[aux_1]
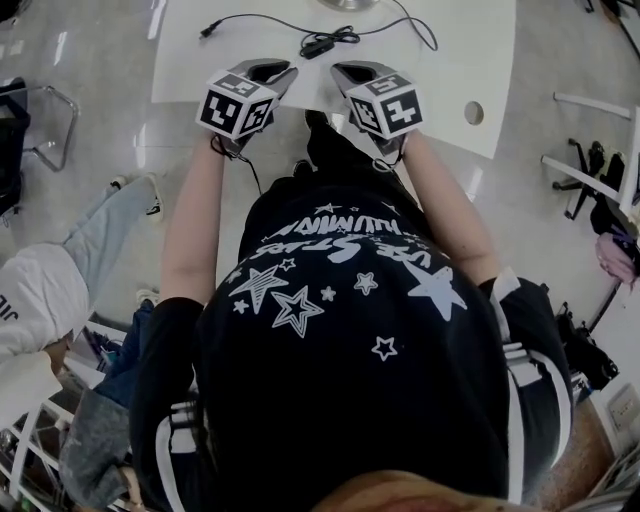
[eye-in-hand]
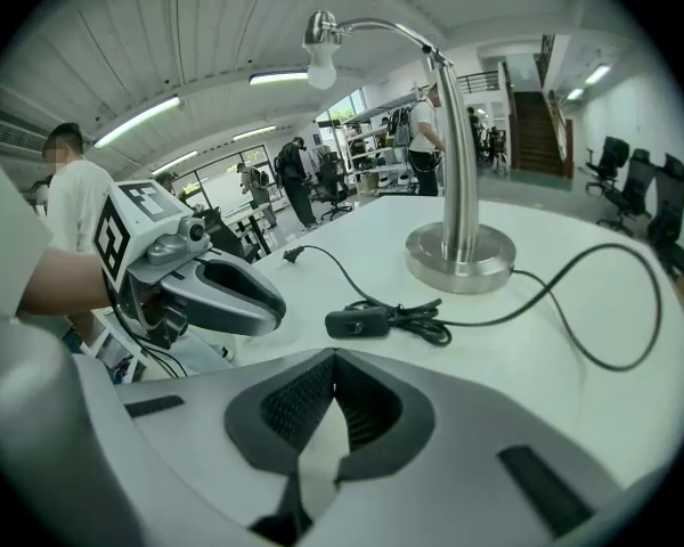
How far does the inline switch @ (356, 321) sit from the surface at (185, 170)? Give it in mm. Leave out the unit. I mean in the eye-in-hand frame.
6087
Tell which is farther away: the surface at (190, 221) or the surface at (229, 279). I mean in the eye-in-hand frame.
surface at (229, 279)
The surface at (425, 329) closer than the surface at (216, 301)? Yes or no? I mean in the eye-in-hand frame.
no
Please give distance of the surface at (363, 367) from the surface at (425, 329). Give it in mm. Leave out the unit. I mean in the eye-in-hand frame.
95
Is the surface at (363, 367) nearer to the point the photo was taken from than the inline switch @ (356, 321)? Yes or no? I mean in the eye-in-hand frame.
yes
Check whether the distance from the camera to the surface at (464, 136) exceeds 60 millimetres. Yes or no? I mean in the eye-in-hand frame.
yes
